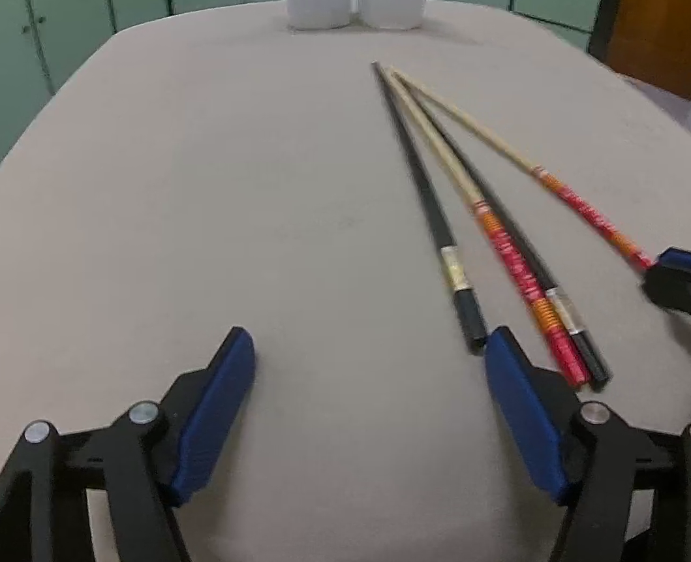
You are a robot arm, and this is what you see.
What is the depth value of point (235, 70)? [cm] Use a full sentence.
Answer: The camera is separated from point (235, 70) by 27.2 centimetres.
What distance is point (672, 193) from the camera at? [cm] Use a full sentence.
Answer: Point (672, 193) is at a depth of 18.1 centimetres.
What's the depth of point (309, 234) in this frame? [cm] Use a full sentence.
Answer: The range from the camera to point (309, 234) is 15.9 centimetres.
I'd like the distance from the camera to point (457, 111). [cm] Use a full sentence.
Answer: In this image, the depth of point (457, 111) is roughly 22.2 centimetres.
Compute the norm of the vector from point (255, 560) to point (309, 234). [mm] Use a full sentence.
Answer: The vector from point (255, 560) to point (309, 234) has a length of 119 millimetres.
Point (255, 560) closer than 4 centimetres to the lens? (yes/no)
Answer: No
